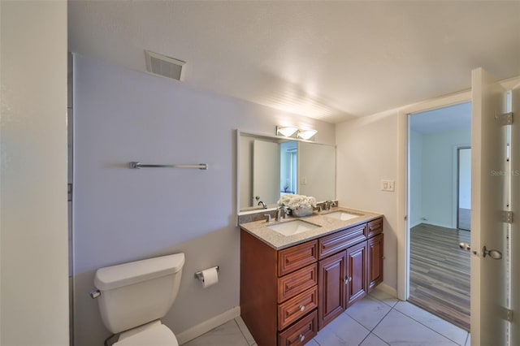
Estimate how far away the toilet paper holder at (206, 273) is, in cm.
149.3
